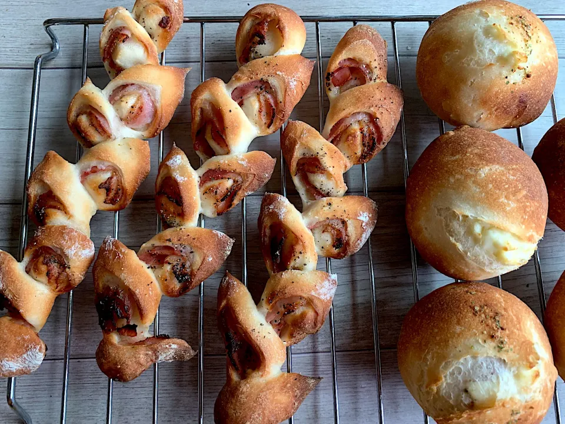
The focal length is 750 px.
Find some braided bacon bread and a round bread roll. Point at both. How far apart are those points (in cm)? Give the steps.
Braided bacon bread: pixel (253, 84), depth ≈ 42.9 cm
Round bread roll: pixel (475, 205), depth ≈ 38.2 cm
Gap across the image ≈ 13.4 cm
Depth gap = 42.9 - 38.2 = 4.7 cm
Straight-line distance = √(gap across the image² + depth gap²) = √(13.4² + 4.7²) = 14.2 cm
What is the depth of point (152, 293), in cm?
39.6
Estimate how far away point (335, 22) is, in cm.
47.6
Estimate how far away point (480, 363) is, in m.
0.368
